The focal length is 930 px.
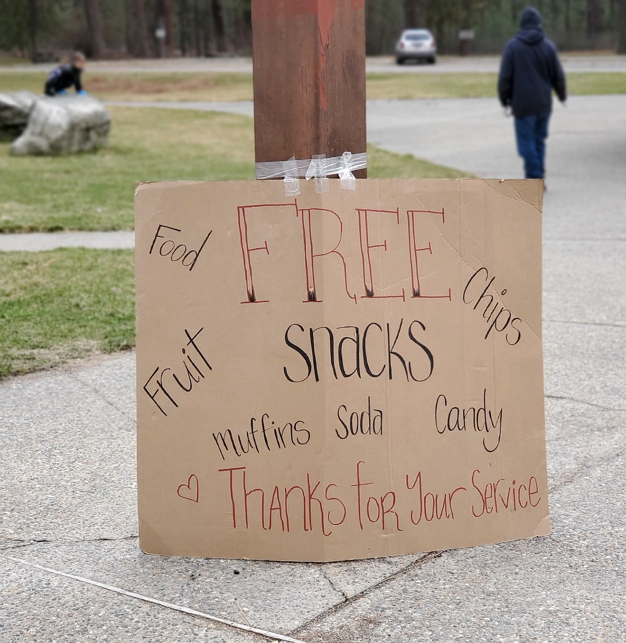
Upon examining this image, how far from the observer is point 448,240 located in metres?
2.75

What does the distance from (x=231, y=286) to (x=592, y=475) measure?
1.55 meters

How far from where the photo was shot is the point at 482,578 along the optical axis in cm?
264

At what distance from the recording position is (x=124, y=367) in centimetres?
460

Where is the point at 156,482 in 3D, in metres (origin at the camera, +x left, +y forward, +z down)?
(0.46, 2.75, 0.48)

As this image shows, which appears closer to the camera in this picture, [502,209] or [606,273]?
[502,209]

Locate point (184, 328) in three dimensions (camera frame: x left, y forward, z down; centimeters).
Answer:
(38, 272, 2)

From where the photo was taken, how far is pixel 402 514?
9.11ft

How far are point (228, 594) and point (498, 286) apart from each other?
47.1 inches

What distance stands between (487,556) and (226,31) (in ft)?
253

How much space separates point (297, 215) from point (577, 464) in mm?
1543

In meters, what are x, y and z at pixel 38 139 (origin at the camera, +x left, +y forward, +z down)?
(4.02, 13.65, -2.67)

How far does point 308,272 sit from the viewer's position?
8.73 feet

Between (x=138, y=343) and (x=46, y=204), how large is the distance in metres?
7.14

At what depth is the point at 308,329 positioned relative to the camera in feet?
8.82

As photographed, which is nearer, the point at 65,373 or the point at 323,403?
the point at 323,403

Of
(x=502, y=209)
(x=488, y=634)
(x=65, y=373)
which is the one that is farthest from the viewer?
(x=65, y=373)

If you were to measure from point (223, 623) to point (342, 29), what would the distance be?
5.62 feet

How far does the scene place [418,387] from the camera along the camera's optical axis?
2.77 m

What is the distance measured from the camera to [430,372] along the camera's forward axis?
110 inches

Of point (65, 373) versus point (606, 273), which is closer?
point (65, 373)

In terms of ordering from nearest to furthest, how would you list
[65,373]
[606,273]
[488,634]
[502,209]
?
[488,634], [502,209], [65,373], [606,273]

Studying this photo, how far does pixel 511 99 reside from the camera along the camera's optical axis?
9523 mm
